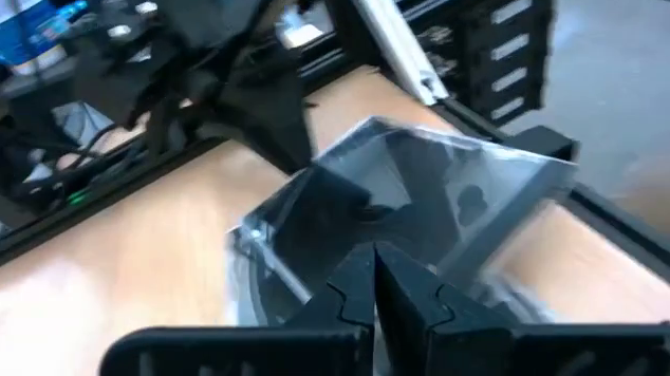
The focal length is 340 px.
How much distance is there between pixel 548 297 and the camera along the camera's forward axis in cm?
15.5

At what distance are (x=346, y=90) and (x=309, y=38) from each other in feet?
0.32

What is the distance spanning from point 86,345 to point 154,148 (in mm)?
172

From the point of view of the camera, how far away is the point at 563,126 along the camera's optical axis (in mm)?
1253

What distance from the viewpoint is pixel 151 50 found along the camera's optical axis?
186 mm

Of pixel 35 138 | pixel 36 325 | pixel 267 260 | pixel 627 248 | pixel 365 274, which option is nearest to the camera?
pixel 365 274

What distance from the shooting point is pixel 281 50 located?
21.3 cm

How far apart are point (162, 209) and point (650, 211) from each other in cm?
122.9

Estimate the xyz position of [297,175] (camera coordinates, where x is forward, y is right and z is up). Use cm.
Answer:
(25.2, -2.7, 0.9)

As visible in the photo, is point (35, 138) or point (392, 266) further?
point (35, 138)

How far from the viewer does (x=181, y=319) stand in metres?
0.22

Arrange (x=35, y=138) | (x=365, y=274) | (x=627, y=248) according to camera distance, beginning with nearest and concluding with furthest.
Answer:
(x=365, y=274) < (x=627, y=248) < (x=35, y=138)

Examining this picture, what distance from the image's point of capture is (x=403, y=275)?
0.08m

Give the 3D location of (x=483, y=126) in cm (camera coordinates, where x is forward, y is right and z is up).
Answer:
(24.0, 10.5, 4.4)

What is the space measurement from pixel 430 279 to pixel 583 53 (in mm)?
1875

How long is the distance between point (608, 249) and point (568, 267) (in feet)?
0.07

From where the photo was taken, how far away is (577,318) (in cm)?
14.6

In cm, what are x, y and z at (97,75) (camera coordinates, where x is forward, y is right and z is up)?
(17.7, -12.3, 5.8)

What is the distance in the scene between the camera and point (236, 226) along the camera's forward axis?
0.26 m

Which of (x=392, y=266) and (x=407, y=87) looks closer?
(x=392, y=266)

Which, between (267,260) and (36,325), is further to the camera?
(36,325)

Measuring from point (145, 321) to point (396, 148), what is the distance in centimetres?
20.5

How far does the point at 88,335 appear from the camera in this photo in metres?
0.24
